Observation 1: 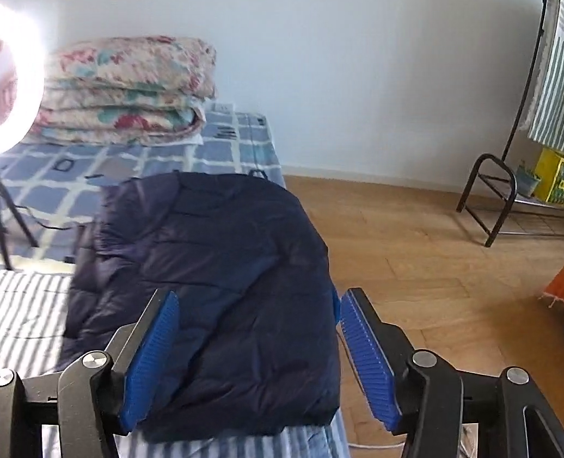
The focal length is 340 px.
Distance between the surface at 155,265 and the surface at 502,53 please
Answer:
1.94 metres
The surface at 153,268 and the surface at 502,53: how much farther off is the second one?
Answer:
1.02 metres
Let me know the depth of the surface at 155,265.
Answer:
0.33 metres
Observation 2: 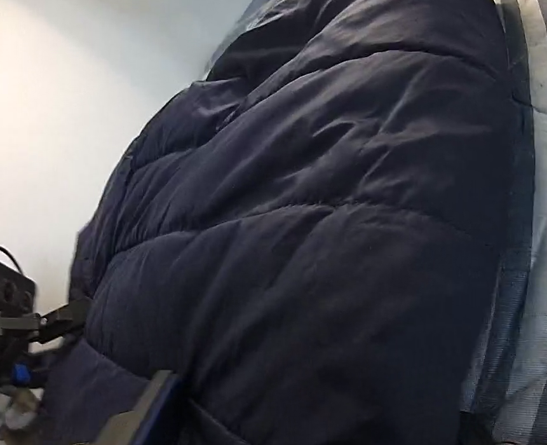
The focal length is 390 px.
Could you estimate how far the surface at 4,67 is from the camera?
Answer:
0.46 metres
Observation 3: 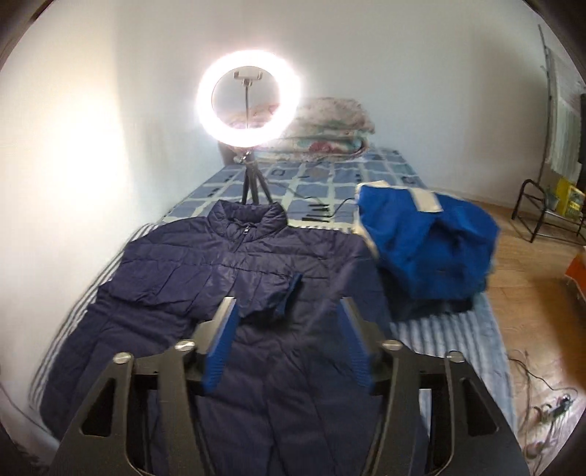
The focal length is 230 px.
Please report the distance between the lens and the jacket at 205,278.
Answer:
0.43 metres
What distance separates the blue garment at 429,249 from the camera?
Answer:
0.33 metres
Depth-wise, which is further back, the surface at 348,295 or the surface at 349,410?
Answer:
The surface at 348,295
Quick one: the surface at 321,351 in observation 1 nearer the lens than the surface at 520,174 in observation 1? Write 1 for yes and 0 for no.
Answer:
1
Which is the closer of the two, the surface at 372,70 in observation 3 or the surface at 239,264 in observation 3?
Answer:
The surface at 239,264 in observation 3
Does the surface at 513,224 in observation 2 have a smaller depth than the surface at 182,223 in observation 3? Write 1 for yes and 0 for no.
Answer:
1
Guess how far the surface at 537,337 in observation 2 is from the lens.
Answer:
0.09 metres
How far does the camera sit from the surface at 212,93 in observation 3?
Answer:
0.45 metres
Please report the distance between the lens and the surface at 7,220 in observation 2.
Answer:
0.46 metres
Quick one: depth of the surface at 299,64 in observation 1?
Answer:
1.36 metres
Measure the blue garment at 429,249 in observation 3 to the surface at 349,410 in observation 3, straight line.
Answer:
0.28 metres
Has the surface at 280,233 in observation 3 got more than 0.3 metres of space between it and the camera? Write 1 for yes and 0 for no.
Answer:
1
